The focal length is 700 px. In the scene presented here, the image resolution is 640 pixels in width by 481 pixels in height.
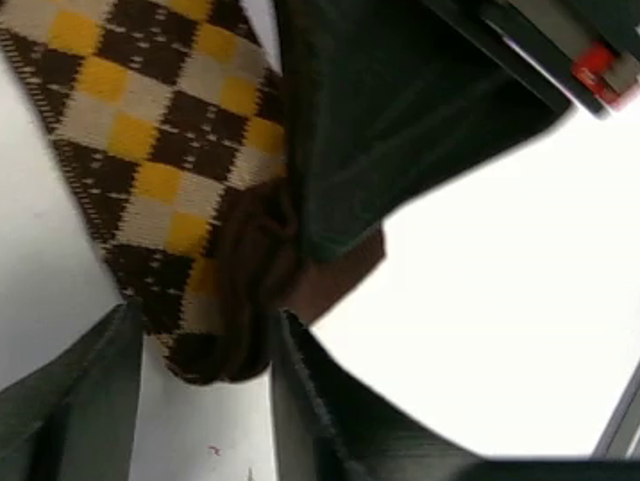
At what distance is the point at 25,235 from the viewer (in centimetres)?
16.3

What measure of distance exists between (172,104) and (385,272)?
0.310 ft

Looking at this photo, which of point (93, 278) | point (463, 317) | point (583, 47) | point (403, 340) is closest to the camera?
point (583, 47)

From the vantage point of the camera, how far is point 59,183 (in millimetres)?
171

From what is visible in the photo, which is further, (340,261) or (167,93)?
(340,261)

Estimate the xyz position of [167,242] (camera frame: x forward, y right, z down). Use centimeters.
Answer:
(18.2, -4.0, 0.0)

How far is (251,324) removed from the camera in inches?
7.47

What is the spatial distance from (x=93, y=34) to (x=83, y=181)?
1.54 inches

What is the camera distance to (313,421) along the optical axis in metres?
0.087

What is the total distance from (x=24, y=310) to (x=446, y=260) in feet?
0.509

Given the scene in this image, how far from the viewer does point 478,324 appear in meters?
0.268

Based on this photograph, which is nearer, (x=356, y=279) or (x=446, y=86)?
(x=446, y=86)

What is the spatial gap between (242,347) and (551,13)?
0.108m

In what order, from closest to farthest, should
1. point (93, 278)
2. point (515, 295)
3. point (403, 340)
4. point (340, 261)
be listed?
point (93, 278) < point (340, 261) < point (403, 340) < point (515, 295)

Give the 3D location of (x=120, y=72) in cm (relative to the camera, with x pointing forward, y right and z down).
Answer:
(18.0, -5.3, -4.4)

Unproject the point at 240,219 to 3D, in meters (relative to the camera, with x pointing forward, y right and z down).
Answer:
(0.194, -0.022, -0.006)

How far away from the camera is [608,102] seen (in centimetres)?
16.0

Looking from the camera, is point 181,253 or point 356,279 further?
point 356,279

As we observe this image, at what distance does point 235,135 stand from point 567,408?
0.608ft

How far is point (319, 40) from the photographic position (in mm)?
142

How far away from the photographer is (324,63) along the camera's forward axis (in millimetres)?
149

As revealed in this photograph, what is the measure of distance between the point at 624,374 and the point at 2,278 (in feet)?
0.902

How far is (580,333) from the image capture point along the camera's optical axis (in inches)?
12.26
